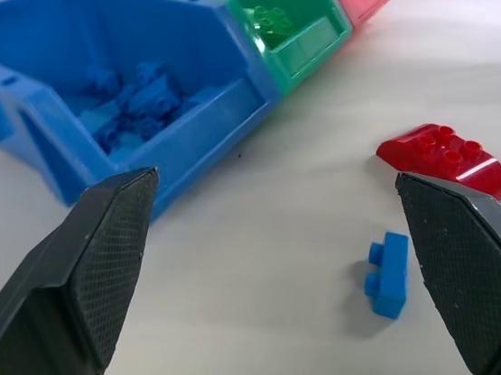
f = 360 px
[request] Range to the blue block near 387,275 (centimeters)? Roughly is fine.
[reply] About 14 centimeters
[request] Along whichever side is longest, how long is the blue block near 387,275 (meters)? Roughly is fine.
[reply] About 0.04 meters
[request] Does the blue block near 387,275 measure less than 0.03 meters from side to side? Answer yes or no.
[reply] Yes
